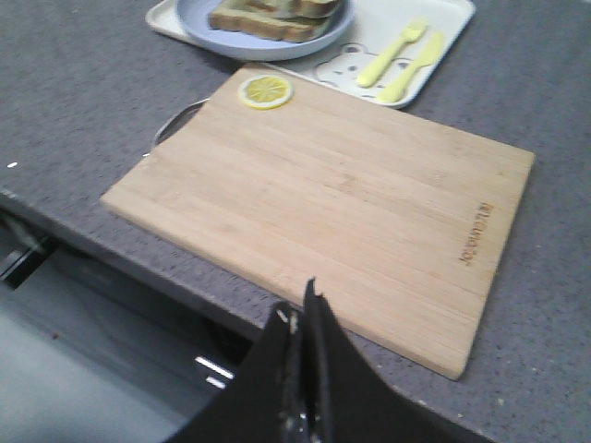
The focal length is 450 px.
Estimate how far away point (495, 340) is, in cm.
33.8
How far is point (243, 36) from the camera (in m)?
0.569
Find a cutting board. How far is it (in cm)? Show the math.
Pixel: (333, 199)
Edge pixels: (151, 152), (497, 267)
Size in the image = √((497 − 151)² + (267 − 152)²) = 365 px
True size ≈ 32.5 cm
Depth = focal length × true size ÷ size in the image = 450 × 32.5 ÷ 365 = 40.1 cm
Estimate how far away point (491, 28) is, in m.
0.609
